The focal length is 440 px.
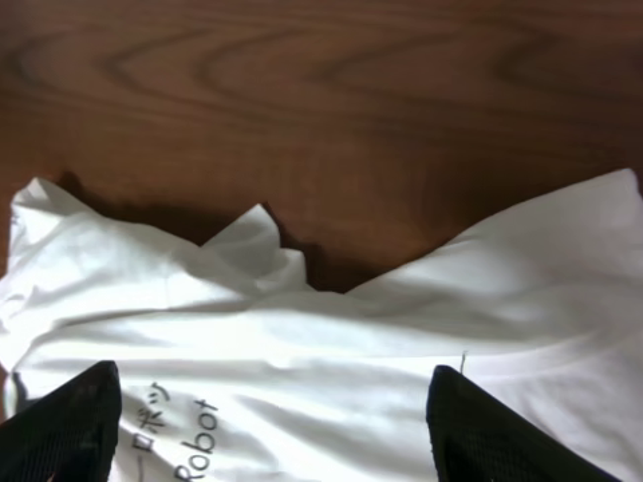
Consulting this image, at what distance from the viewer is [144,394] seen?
8.98 inches

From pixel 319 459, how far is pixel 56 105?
371 mm

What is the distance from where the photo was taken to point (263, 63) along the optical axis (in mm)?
361

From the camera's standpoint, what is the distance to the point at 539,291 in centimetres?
28.5

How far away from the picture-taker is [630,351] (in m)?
0.268

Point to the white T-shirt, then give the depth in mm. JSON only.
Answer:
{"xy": [385, 335], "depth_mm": 251}

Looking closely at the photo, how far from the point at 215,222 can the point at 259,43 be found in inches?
6.40

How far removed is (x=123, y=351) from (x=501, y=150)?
0.281 meters

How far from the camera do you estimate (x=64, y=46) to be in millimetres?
392

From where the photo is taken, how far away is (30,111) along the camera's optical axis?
376 mm

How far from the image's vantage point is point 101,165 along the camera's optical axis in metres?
0.352

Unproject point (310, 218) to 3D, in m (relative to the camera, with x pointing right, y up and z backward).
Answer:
(-0.009, 0.016, -0.321)

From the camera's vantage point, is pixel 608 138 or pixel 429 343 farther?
pixel 608 138

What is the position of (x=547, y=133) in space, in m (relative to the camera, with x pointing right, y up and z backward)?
(0.156, 0.075, -0.319)

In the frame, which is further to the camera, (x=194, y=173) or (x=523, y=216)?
(x=194, y=173)

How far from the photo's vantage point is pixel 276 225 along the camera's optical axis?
1.056 feet

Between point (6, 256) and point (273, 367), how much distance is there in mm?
264

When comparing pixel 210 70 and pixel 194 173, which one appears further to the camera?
pixel 210 70
